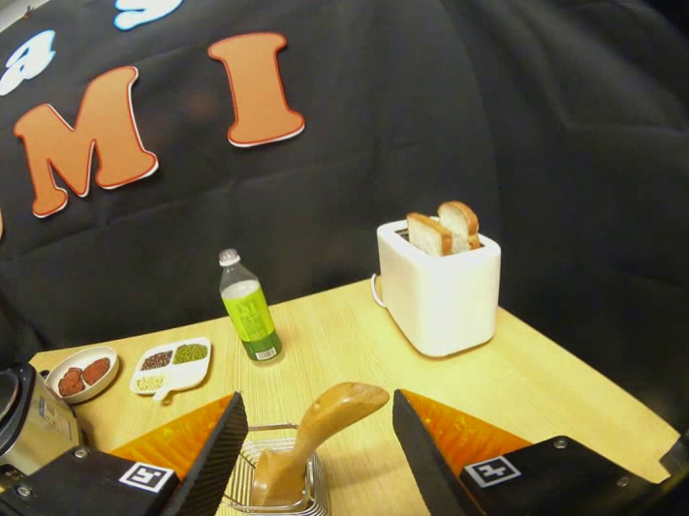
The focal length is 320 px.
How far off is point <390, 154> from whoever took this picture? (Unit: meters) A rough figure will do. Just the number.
0.64
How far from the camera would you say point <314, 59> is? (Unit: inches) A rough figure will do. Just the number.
21
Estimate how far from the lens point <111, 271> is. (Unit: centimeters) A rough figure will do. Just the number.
56
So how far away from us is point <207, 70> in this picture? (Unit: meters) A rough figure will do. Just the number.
0.48
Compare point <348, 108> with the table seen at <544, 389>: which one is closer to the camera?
table seen at <544, 389>
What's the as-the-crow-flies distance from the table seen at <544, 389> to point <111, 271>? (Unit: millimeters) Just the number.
831
